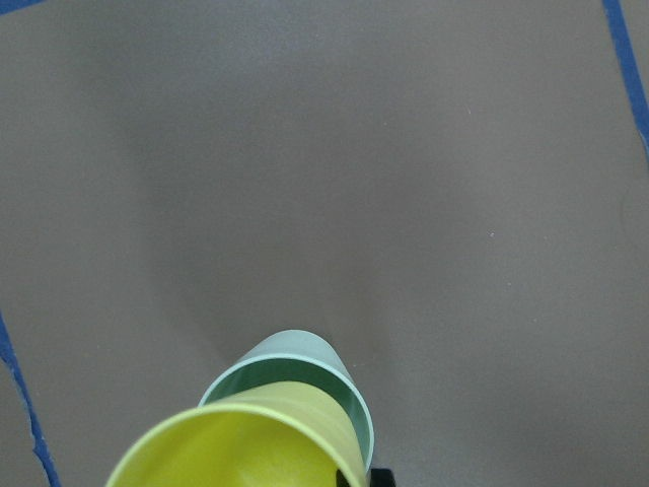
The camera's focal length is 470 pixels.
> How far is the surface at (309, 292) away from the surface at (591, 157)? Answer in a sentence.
The segment joining the surface at (309, 292) and the surface at (591, 157) has a length of 0.19 m.
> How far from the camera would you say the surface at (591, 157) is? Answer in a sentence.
The surface at (591, 157) appears at a camera distance of 0.28 m.
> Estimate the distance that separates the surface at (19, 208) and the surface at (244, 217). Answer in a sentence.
A straight line from the surface at (19, 208) to the surface at (244, 217) would be 0.14 m long.
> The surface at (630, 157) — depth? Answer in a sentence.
The surface at (630, 157) lies at roughly 0.28 m from the camera.
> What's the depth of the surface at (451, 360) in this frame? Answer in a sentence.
The distance between the lens and the surface at (451, 360) is 0.29 m.
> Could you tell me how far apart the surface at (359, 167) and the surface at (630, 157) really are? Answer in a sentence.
The 3D distance between the surface at (359, 167) and the surface at (630, 157) comes to 0.16 m.
